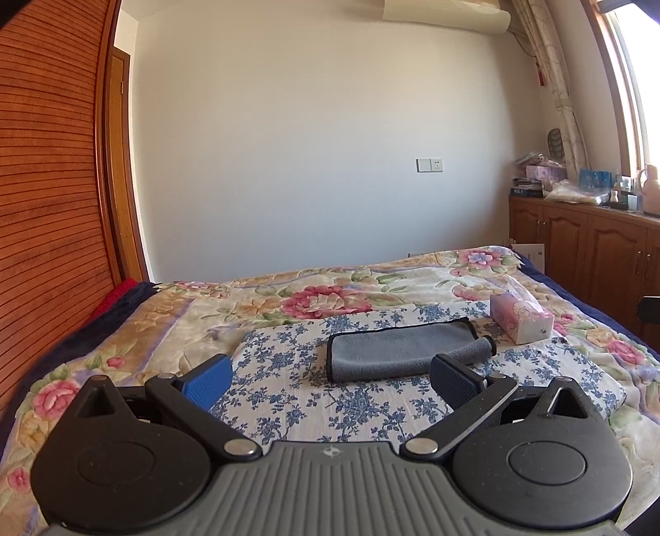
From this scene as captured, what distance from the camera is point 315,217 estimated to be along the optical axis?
6.068 ft

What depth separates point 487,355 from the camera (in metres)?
0.473

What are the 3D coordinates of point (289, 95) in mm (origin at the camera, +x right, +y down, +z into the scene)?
(-271, -1158, 1605)

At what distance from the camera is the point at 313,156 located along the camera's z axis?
1.733 m

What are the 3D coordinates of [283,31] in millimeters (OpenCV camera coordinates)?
(-323, -1635, 1451)

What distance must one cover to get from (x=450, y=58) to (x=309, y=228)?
1528 mm

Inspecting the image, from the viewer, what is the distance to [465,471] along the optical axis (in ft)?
0.165

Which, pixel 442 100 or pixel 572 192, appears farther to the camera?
pixel 442 100

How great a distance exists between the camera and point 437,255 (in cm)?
117.3

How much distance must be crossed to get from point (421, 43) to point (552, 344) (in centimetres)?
199.7

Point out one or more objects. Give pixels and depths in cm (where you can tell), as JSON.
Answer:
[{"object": "grey towel", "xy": [396, 351], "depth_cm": 56.0}, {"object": "pink tissue box", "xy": [522, 320], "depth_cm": 50.8}, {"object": "wooden wardrobe", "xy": [50, 165]}, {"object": "blue-flowered white cloth", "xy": [314, 408], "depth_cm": 43.2}, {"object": "floral blanket", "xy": [289, 297], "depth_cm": 98.0}]

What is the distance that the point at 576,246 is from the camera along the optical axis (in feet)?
3.987

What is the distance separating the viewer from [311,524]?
0.039 meters

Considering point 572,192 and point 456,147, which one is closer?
point 572,192

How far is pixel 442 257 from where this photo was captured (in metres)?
1.150

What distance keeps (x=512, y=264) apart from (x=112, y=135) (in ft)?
7.497

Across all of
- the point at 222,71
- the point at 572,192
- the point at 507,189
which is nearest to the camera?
the point at 572,192

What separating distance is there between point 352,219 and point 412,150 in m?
0.587
